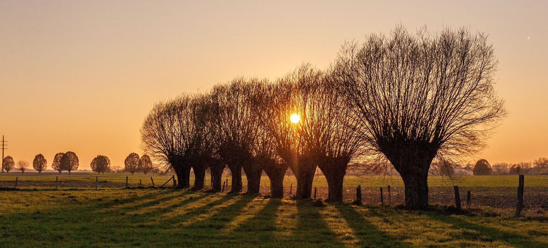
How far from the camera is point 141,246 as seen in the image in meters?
15.2

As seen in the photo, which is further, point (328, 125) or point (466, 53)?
point (328, 125)

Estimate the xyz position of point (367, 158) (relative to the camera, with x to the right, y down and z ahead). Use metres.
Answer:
(6.71, 2.47, 31.72)

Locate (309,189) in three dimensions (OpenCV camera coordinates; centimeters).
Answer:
(304, 564, 3788)

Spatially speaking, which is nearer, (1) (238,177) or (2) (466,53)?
(2) (466,53)

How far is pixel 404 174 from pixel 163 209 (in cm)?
1505

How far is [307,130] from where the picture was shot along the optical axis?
35.1 meters

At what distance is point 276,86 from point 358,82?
1207cm

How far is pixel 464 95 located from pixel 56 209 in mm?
25535

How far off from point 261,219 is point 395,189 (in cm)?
4701

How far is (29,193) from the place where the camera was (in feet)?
139

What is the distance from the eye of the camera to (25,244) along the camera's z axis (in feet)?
51.4

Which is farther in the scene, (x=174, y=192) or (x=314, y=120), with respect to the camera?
(x=174, y=192)

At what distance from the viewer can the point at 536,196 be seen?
45812 mm

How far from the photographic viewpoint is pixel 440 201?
39.3 m

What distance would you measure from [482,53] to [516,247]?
15.1 meters

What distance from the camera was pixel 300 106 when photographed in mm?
36000

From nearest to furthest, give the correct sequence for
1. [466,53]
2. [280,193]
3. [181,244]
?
[181,244], [466,53], [280,193]

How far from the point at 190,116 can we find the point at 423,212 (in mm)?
38390

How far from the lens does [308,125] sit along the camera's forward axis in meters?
35.1

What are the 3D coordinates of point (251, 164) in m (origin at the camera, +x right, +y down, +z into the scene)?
(-2.19, 4.02, 43.94)

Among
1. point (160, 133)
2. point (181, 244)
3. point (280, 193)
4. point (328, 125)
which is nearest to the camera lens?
point (181, 244)

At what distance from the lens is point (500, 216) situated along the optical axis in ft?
72.1
